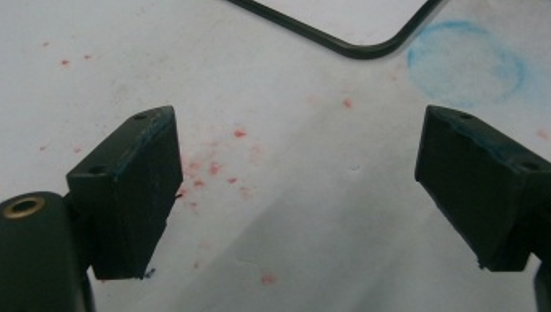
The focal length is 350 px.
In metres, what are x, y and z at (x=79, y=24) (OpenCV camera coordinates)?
(-0.111, -0.074, 0.197)

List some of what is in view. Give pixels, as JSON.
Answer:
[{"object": "smudged pale blue ring", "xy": [466, 63]}]

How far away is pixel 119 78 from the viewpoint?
16.9 cm

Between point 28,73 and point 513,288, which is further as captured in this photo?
point 28,73

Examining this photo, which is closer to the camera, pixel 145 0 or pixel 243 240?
pixel 243 240

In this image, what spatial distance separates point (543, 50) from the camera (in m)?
0.141

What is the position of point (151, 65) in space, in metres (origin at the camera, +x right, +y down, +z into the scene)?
(-0.060, -0.044, 0.171)

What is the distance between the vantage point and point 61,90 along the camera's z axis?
0.560ft

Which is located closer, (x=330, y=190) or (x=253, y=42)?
(x=330, y=190)

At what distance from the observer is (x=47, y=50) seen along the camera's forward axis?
189mm

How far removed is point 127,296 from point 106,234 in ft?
0.175

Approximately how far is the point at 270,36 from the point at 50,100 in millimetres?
111

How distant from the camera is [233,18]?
17.9 centimetres

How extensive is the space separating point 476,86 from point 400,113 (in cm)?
3.3

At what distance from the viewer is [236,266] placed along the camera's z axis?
4.56 inches

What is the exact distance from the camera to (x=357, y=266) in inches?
4.34

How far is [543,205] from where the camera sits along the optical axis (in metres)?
0.074

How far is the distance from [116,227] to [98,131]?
9.6 cm
